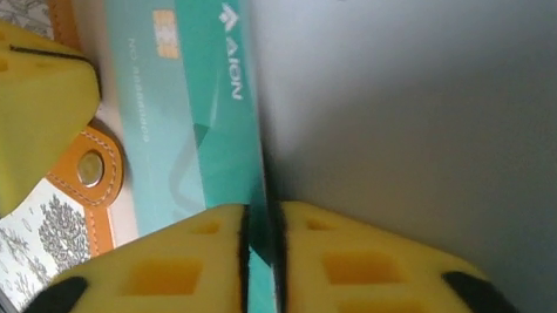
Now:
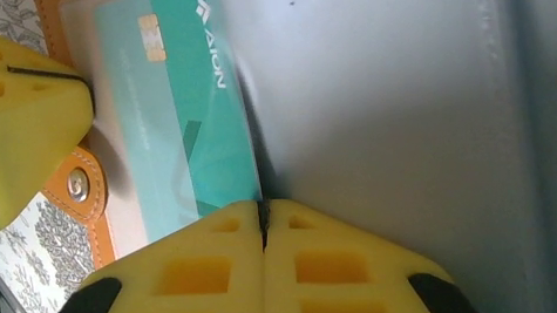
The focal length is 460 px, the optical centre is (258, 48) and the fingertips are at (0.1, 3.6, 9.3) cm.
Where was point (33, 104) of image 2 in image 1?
[38, 80]
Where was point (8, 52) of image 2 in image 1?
[11, 34]
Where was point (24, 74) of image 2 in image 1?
[27, 53]
